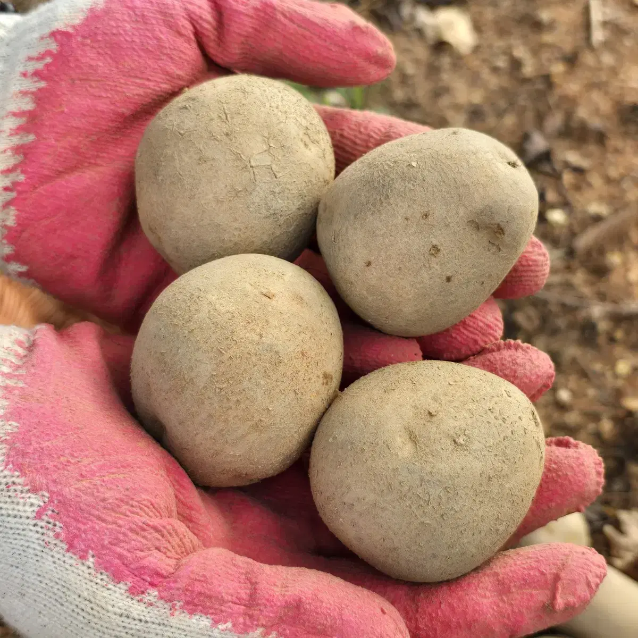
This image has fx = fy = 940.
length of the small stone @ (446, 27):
3.7 cm.
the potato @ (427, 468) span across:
5.9 cm.
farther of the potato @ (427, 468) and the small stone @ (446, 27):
The small stone.
